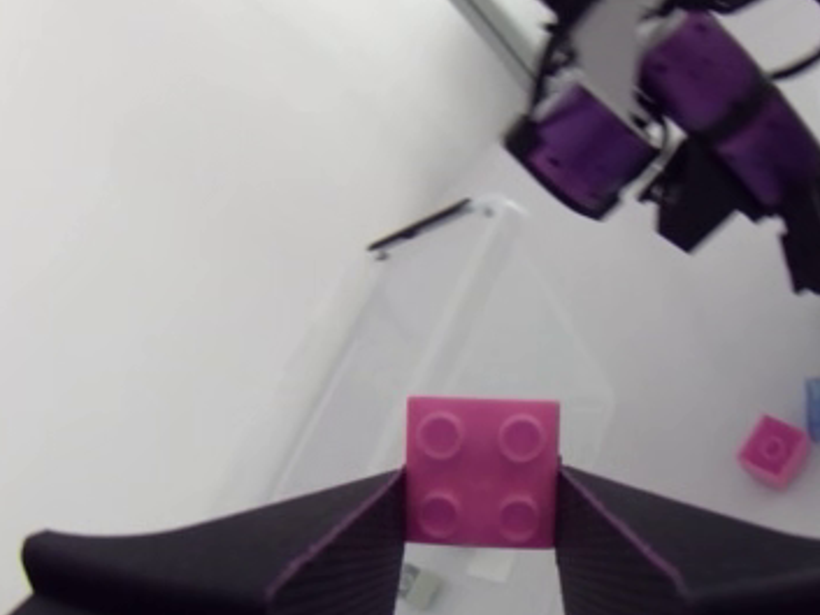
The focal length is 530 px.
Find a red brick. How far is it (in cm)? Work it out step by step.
Pixel: (482, 467)
Endpoints: (477, 547), (483, 401)
Size in the image = √((483 − 477)² + (547 − 401)²) = 146 px
Real size ≈ 3.0 cm
Depth = focal length × real size ÷ size in the image = 530 × 3.0 ÷ 146 = 10.9 cm
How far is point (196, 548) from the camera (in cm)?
5.0
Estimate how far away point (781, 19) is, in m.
0.555
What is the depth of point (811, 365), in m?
0.286
